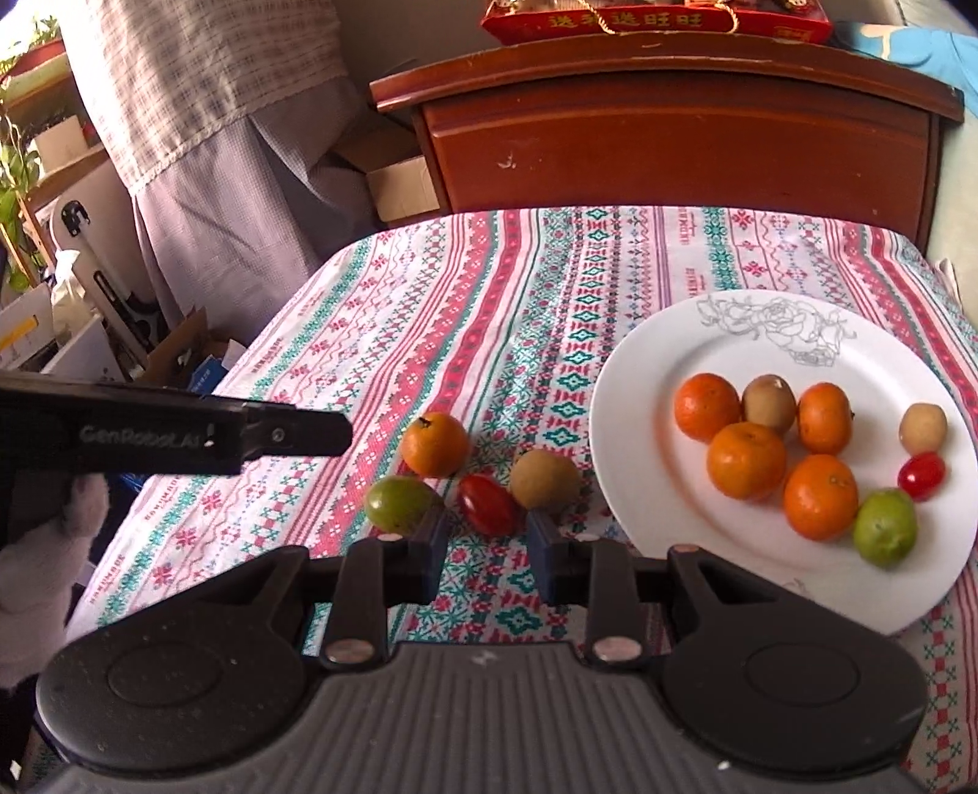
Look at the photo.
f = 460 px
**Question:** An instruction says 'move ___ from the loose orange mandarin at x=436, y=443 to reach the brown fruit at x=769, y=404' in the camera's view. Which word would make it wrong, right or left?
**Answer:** Left.

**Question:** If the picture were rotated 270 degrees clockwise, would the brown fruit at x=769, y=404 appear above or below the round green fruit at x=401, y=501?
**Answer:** Above.

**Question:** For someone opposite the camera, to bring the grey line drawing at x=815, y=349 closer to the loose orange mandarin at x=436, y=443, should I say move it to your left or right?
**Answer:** Right.

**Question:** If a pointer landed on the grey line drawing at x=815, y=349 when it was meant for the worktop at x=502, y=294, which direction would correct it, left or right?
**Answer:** Left.

